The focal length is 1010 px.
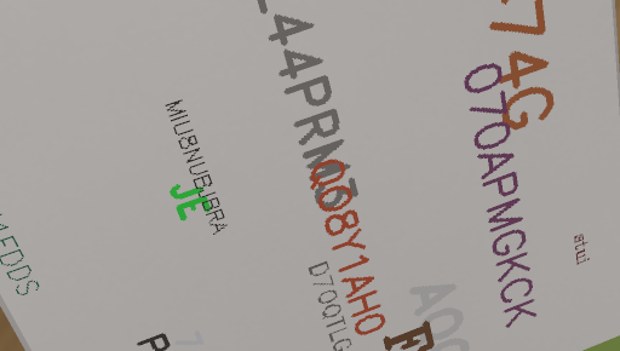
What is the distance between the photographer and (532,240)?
0.410ft

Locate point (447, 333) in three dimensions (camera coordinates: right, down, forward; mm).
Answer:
(18, 20, 129)

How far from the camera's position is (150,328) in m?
0.116

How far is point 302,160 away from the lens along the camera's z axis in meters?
0.110

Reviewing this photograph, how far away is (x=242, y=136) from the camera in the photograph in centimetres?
10.6

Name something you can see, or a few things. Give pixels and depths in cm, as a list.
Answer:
- box [281,168]: 11.0 cm

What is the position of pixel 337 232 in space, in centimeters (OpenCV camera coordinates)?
(0.3, 0.7, 11.6)

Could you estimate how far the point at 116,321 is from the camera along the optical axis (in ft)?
0.374

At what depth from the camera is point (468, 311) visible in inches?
5.04

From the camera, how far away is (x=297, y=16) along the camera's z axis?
0.101 meters

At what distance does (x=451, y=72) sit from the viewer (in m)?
0.109
